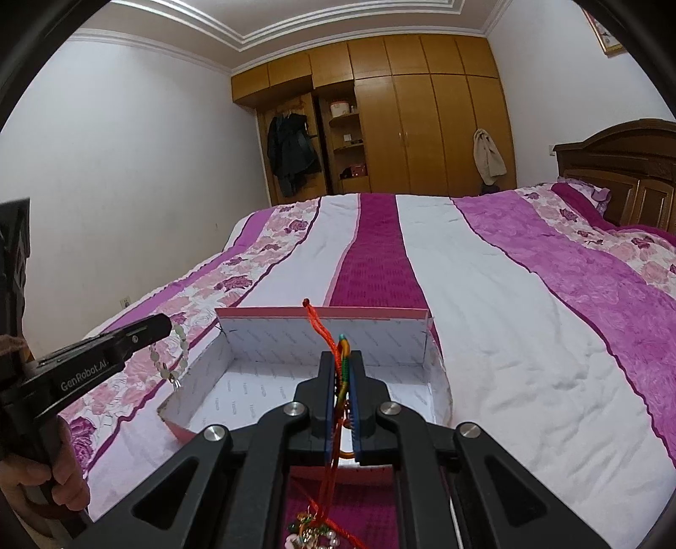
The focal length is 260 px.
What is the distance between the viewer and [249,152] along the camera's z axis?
106.11 inches

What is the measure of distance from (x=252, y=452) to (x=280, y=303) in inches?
18.22

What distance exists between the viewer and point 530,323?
0.313m

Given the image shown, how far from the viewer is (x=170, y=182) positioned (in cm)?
163.2

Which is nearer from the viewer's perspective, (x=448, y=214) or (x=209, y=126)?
(x=448, y=214)

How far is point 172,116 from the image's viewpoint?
149.0 centimetres

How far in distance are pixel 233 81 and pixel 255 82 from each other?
0.329 m

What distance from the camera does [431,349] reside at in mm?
263

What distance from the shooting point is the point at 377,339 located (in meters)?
0.293

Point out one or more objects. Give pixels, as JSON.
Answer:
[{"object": "red cord", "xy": [321, 327]}]

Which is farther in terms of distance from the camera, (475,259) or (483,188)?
(483,188)

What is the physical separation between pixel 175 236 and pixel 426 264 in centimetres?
194.6

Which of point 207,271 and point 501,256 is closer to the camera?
point 501,256

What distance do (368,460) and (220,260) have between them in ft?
3.369

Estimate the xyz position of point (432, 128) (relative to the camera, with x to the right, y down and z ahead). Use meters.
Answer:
(0.928, -1.623, 2.045)

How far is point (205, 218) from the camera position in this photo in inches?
82.25

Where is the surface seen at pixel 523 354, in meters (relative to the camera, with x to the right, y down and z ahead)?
(0.236, 0.077, 0.262)

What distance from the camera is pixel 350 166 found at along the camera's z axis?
2.718 meters
